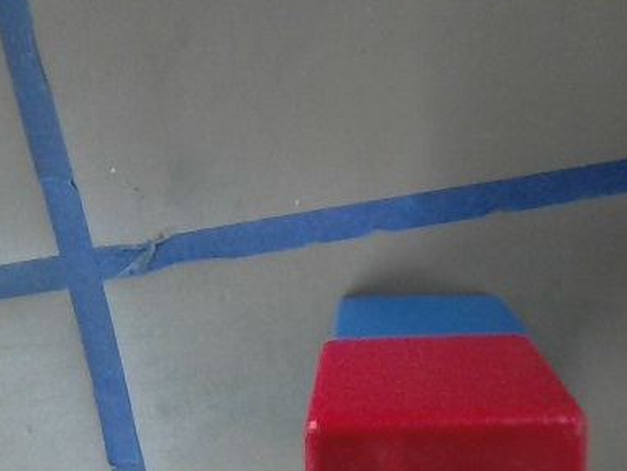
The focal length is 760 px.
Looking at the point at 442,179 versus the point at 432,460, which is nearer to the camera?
the point at 432,460

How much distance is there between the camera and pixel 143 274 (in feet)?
0.74

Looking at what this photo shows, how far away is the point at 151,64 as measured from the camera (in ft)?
0.71

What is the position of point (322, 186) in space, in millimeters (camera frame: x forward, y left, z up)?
(219, -3, 14)

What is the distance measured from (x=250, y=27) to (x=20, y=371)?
12.1cm

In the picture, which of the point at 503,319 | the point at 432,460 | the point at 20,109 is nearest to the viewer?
the point at 432,460

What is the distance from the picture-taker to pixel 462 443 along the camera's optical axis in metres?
0.13

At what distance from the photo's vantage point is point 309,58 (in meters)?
0.21

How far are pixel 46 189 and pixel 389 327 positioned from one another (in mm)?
106

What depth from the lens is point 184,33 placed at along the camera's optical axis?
0.706ft

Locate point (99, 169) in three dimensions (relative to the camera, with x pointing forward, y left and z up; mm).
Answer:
(223, 60, 18)

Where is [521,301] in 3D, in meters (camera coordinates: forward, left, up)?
(0.220, -0.061, -0.019)

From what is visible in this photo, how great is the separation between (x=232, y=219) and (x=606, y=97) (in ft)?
0.36

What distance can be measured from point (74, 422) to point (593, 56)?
185 millimetres

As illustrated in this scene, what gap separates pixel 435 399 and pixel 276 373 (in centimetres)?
10.0

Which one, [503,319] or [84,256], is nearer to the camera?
[503,319]

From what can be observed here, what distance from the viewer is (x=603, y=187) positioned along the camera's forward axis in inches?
8.40

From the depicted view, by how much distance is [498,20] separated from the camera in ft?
0.68

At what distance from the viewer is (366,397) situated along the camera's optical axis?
138 mm

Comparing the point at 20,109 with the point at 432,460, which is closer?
the point at 432,460

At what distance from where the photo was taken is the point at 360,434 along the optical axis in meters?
0.13

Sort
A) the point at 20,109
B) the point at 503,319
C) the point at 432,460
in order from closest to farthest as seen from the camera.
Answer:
the point at 432,460
the point at 503,319
the point at 20,109

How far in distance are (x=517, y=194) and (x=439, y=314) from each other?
43 mm
